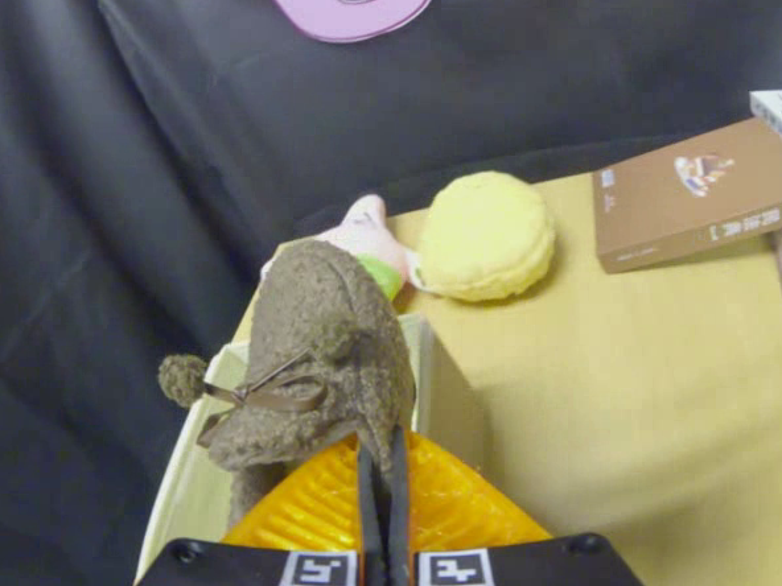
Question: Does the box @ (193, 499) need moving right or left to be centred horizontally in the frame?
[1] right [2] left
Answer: [1] right

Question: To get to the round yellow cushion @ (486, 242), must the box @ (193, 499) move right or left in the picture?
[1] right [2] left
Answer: [1] right

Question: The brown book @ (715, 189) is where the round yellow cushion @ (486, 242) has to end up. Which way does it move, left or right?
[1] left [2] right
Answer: [2] right

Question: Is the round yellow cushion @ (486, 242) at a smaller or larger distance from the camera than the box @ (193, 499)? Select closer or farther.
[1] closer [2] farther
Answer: [2] farther

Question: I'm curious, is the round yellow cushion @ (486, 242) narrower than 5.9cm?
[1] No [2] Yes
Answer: [1] No

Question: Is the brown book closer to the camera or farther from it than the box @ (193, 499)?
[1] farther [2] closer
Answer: [1] farther

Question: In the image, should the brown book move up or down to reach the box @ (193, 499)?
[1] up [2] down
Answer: [2] down

